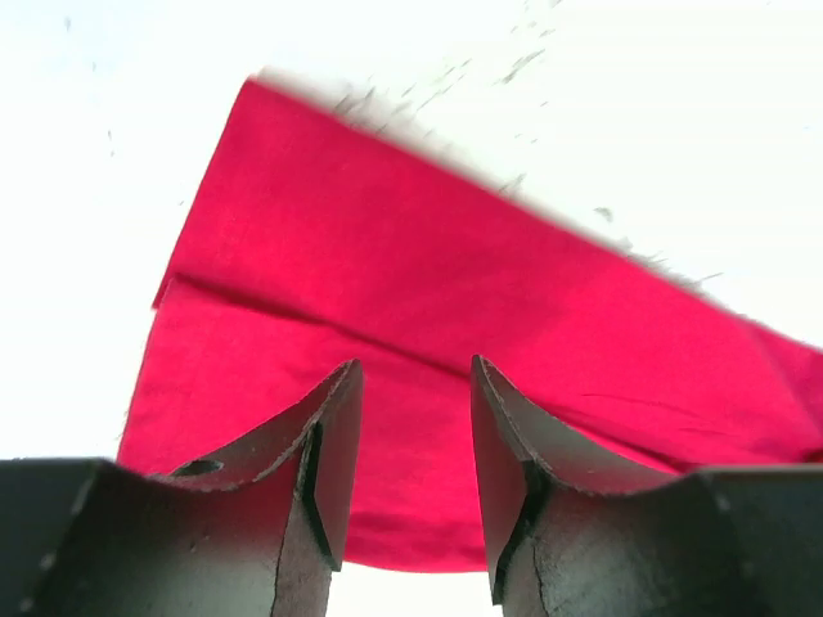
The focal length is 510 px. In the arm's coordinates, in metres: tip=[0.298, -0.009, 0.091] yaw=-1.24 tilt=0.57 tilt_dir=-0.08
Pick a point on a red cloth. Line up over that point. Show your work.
Red cloth: pixel (329, 250)
Where the gripper would land: (368, 289)
Gap right in the image ≈ -0.016 m
Gap up in the image ≈ 0.018 m
Image right, in the arm's axes = (cos(yaw), sin(yaw)) = (cos(-1.24), sin(-1.24)) = (0.325, -0.946)
Image up, in the arm's axes = (-sin(yaw), cos(yaw)) = (0.946, 0.325)
Move = gap right · image right + gap up · image up = -0.016 · (0.325, -0.946) + 0.018 · (0.946, 0.325) = (0.012, 0.021) m
Goal = tip + move = (0.298, -0.009) + (0.012, 0.021) = (0.310, 0.012) m
Distance to move = √(0.012² + 0.021²) = 0.024 m
Lined up to begin with (within 0.02 m)? 0.024 ≥ 0.02, so no
